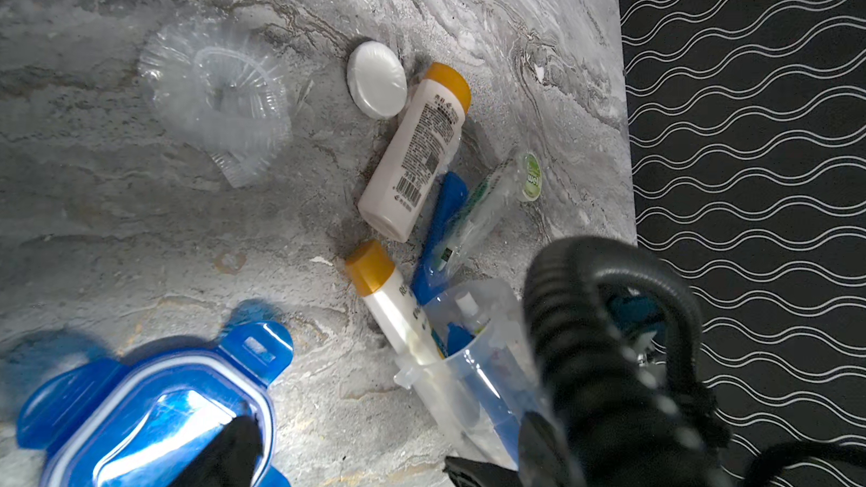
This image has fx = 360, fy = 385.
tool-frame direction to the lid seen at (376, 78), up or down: up
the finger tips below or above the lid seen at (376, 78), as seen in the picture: below
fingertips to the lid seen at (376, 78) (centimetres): 20
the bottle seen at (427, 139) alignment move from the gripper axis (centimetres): 3 to the right; 3 up
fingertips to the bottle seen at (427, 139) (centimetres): 19
